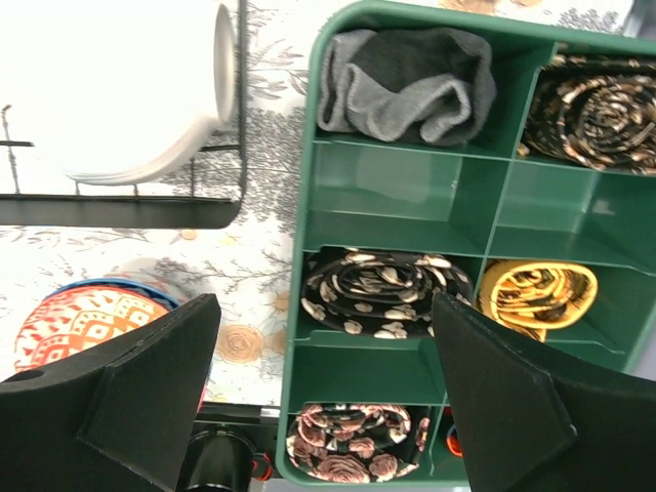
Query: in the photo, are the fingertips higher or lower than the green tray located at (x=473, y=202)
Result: Lower.
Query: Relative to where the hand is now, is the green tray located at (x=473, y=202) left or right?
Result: Right.
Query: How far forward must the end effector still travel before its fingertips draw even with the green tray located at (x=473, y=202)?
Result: 4.6 in.
